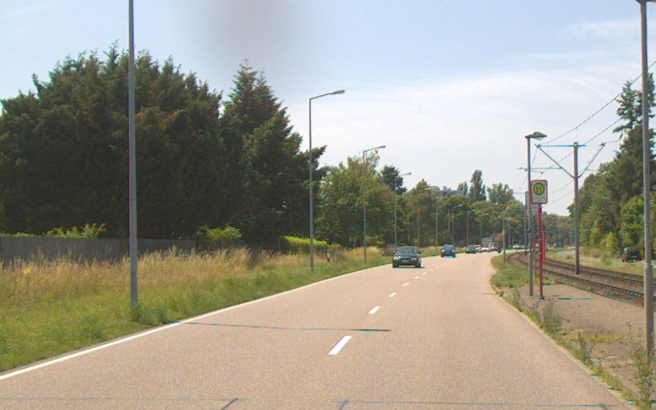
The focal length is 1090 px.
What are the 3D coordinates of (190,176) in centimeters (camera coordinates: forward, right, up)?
(5821, -715, 142)

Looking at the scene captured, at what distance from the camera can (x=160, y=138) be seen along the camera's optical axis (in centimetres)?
5573

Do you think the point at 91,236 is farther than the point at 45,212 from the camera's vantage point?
No

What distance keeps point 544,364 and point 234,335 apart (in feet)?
20.7

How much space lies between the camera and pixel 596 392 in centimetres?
1142

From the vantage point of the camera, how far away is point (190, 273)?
39.6 meters

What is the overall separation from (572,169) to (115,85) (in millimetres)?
25754

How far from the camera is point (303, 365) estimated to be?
13900mm

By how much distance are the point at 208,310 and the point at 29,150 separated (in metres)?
34.0

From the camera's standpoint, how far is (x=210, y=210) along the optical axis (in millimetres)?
61958

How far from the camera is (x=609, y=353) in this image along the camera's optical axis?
14.6 metres

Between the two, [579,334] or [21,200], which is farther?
[21,200]

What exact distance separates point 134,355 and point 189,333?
3675 mm

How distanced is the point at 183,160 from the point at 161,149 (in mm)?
1791

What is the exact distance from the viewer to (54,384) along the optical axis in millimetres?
12383

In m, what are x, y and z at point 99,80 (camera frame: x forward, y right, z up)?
(58.27, -11.74, 6.13)

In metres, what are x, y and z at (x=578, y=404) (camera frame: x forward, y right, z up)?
(10.60, 2.49, -1.90)

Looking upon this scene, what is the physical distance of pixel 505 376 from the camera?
1289cm

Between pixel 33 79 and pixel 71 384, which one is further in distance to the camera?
pixel 33 79

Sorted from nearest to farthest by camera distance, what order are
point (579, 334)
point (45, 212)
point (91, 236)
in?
1. point (579, 334)
2. point (91, 236)
3. point (45, 212)

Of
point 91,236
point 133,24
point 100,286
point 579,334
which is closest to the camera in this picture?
point 579,334

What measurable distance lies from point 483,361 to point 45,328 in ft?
27.8

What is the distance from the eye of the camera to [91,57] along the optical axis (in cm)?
5766
